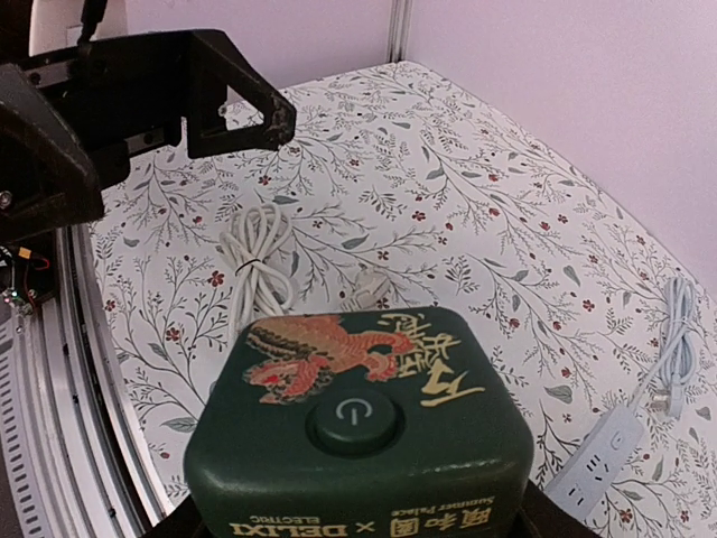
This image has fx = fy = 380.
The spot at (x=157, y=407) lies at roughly 12 in from the camera.
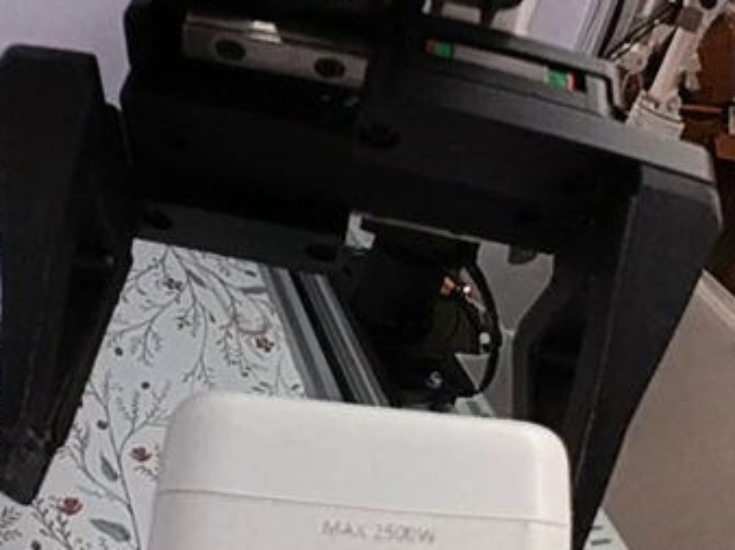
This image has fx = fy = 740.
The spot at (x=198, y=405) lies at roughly 4 in from the camera.
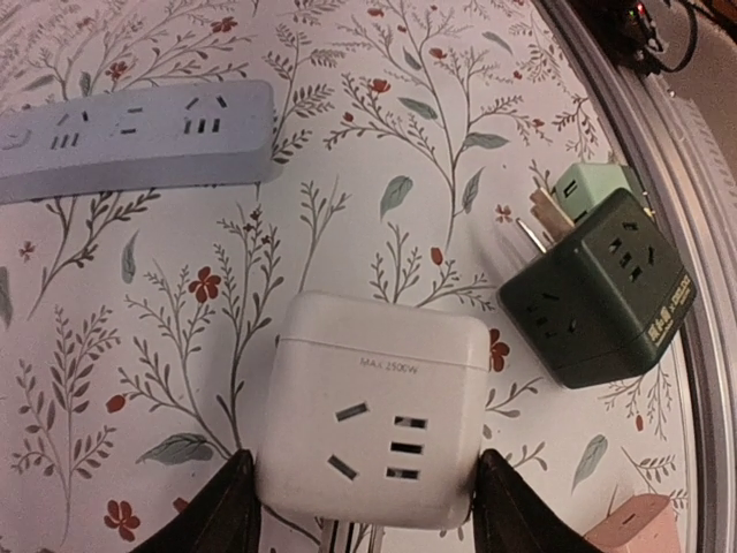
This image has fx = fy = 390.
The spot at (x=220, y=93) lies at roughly 6 in from the camera.
